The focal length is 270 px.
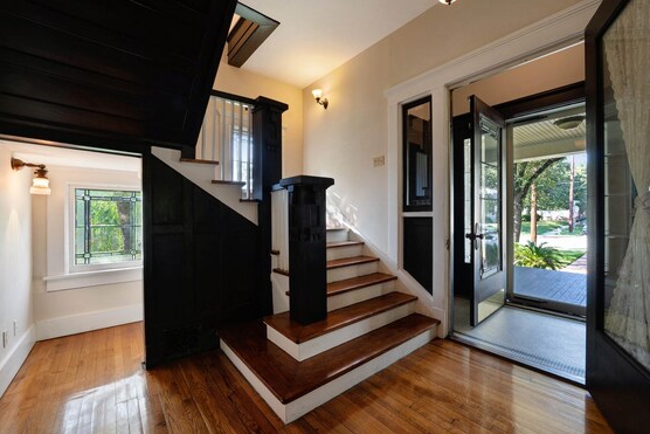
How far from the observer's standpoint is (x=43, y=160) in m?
2.71

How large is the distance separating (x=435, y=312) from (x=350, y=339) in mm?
957

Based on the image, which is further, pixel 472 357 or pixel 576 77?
pixel 576 77

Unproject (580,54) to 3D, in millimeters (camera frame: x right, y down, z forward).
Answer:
(2574, -1629, 2642)

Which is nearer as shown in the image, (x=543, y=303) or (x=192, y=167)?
(x=192, y=167)

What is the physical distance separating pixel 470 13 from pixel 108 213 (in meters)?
4.32

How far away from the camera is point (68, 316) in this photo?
9.44 feet

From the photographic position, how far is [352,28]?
2998 millimetres

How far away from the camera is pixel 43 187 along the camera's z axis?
8.60 feet

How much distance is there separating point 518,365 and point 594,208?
4.18 feet

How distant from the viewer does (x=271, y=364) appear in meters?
1.84

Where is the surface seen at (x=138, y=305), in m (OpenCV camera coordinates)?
(-2.22, 1.07, 3.25)

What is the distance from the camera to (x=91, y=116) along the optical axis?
1899mm

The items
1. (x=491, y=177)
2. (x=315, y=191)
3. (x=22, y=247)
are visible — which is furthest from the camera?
(x=491, y=177)

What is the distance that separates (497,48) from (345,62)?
1.97 metres

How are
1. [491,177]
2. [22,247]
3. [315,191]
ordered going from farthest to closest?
[491,177] > [22,247] > [315,191]

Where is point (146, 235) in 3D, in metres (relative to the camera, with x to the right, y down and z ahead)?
(-1.43, 0.15, 2.19)

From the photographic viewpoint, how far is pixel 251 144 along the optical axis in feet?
9.24

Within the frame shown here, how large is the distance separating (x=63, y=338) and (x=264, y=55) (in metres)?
3.92

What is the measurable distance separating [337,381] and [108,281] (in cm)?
293

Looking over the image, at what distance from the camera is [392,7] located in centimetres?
267

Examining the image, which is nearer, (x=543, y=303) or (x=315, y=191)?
(x=315, y=191)

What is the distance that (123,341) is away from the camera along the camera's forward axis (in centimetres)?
272
